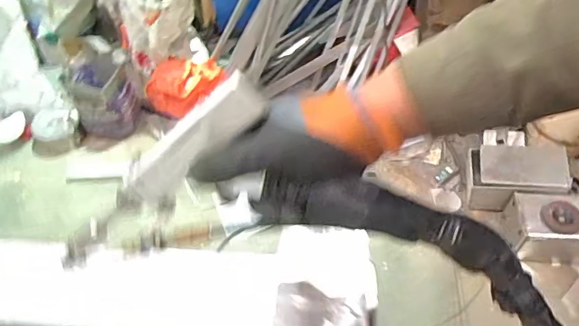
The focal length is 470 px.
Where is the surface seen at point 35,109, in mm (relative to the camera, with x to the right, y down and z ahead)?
(-924, -196, 1720)

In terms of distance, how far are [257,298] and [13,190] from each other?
1356 mm

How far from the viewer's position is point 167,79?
1526 mm

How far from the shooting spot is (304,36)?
5.560ft

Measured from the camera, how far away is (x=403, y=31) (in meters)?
1.505

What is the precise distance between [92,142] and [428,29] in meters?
1.183

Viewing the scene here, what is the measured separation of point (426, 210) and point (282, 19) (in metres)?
1.359

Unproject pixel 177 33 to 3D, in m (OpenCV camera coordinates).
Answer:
(-0.397, -0.457, 1.670)

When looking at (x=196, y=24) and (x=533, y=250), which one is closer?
(x=533, y=250)

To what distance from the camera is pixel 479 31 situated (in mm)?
351

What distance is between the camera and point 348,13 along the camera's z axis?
64.16 inches

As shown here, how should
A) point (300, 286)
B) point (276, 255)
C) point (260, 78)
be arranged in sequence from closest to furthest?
1. point (300, 286)
2. point (276, 255)
3. point (260, 78)

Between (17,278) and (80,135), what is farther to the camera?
(80,135)

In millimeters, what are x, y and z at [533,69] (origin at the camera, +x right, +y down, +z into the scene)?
(171, -66, 332)

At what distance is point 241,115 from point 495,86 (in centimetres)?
18.9

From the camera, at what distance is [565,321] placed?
1.187m

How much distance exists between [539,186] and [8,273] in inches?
47.68

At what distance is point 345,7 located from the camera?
5.379 ft

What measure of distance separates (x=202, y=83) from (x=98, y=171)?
0.479 m

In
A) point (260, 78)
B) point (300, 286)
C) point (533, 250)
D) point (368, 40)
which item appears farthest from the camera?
point (260, 78)

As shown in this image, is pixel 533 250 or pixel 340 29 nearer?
pixel 533 250

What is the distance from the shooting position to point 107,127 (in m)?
1.628

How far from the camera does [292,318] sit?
490 millimetres
